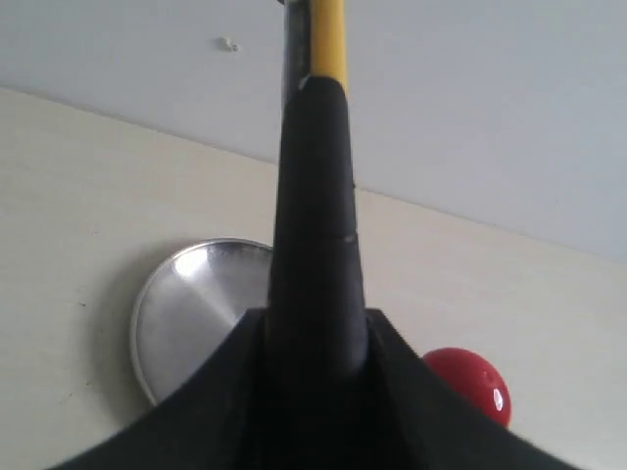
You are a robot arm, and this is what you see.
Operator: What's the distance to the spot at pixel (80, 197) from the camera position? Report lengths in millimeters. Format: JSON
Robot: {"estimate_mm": 445}
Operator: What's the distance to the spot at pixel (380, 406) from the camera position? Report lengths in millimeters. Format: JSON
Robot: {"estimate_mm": 85}
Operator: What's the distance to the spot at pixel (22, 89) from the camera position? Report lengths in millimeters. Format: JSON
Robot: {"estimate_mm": 495}
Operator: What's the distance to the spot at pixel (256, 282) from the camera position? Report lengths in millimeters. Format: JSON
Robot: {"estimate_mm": 467}
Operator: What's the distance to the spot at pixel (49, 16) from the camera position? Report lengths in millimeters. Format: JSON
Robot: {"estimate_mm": 444}
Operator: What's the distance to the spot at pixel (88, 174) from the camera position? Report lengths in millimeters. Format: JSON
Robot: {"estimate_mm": 467}
